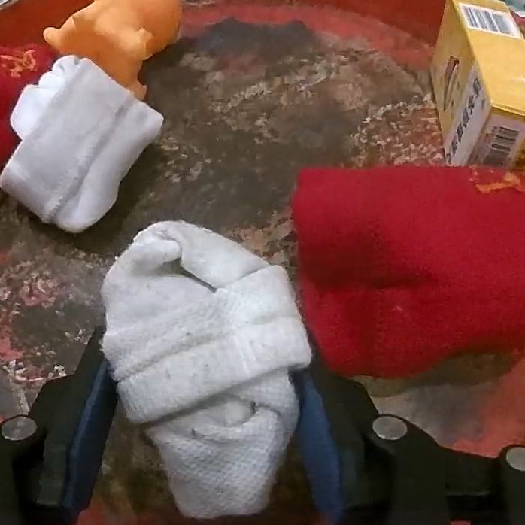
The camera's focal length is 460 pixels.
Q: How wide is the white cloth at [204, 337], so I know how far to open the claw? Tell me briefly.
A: The white cloth at [204, 337] has a width of 44 millimetres.
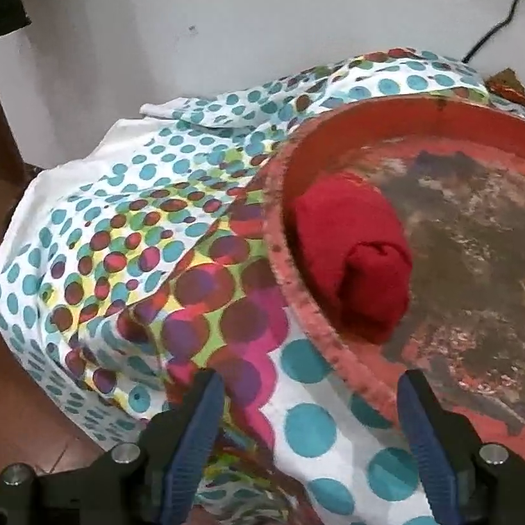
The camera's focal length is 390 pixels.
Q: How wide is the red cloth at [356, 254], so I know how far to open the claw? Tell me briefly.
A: The red cloth at [356, 254] has a width of 47 millimetres.
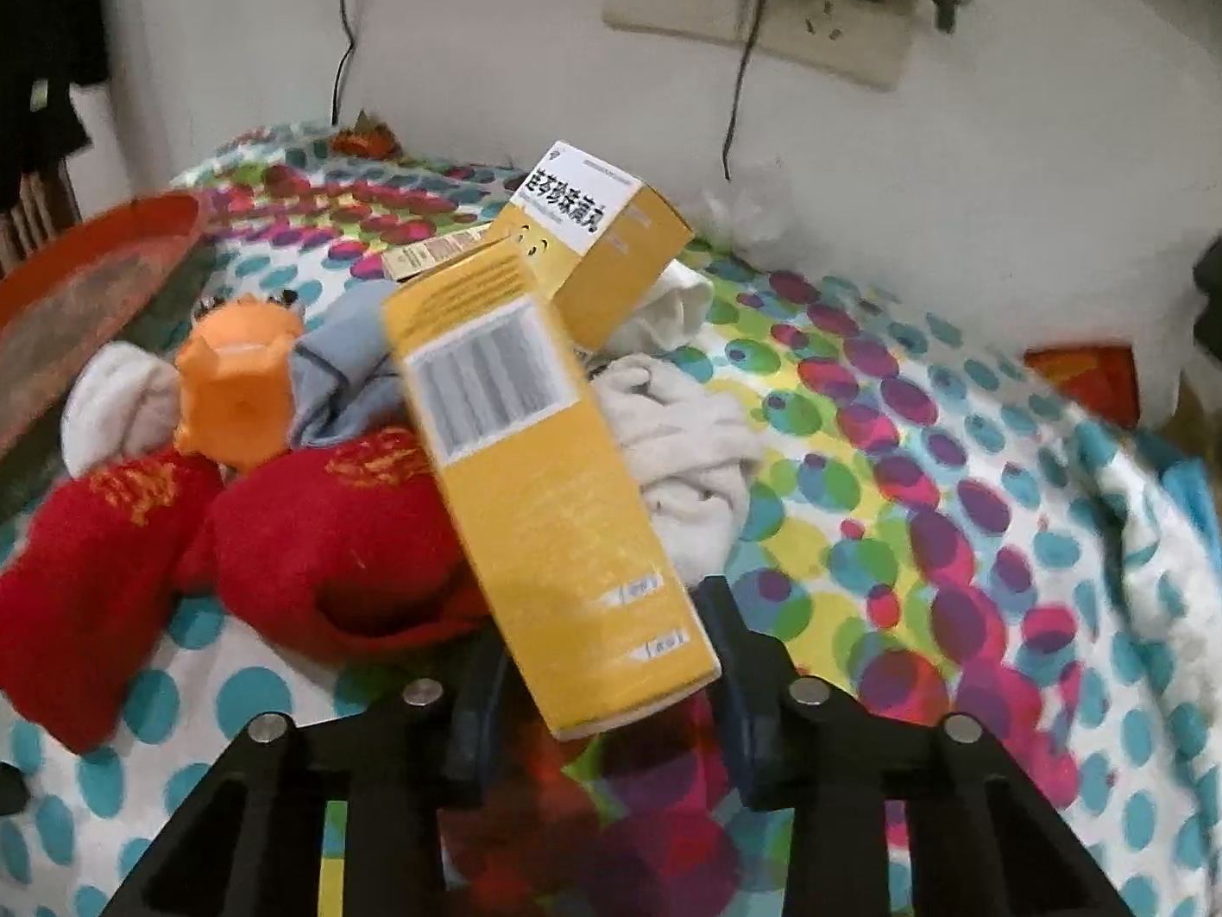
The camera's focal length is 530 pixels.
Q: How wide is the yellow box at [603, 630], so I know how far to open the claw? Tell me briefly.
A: The yellow box at [603, 630] has a width of 29 millimetres.
